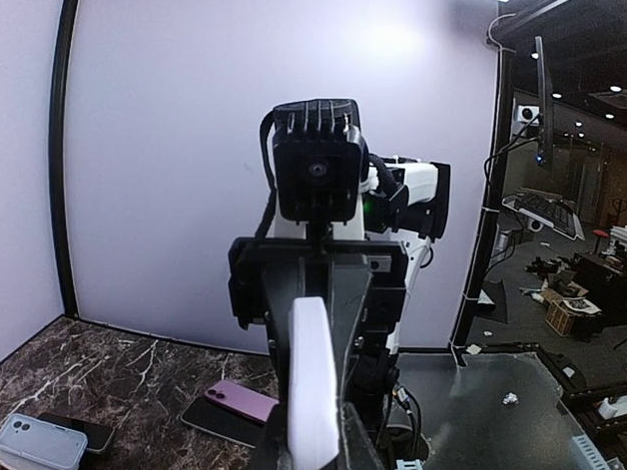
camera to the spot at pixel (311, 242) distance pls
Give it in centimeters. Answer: 18.9 centimeters
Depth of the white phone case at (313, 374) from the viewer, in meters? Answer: 0.083 meters
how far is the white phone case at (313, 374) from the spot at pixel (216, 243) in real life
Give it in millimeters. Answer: 663 millimeters
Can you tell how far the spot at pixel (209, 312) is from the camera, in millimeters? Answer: 755 millimeters
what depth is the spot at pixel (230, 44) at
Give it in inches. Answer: 23.7 inches
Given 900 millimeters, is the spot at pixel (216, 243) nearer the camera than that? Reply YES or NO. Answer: YES
